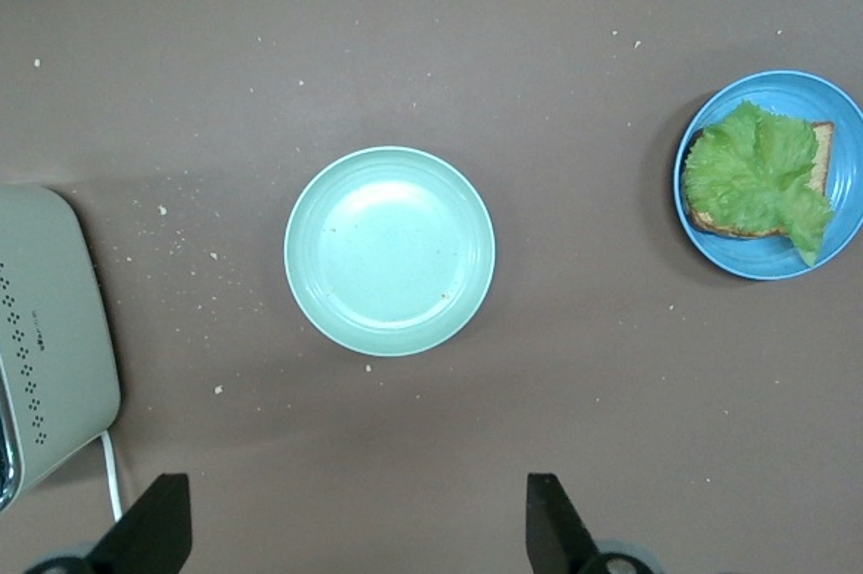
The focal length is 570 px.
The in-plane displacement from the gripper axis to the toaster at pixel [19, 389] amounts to 25.9 centimeters to the left and 4.4 centimeters down.
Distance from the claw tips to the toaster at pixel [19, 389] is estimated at 35.4 centimeters.
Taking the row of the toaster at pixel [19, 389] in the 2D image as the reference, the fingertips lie below it.
